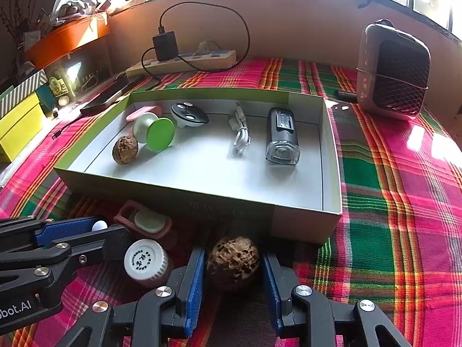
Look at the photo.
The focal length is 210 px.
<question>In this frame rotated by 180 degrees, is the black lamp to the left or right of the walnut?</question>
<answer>left</answer>
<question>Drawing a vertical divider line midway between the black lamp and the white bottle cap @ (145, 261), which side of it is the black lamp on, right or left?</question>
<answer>right</answer>
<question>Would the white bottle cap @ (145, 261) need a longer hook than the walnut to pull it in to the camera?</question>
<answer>no</answer>
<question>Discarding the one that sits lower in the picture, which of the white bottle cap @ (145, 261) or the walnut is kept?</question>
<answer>the walnut</answer>
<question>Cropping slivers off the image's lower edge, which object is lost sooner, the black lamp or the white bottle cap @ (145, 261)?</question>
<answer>the white bottle cap</answer>
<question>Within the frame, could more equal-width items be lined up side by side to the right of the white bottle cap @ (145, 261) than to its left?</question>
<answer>yes</answer>
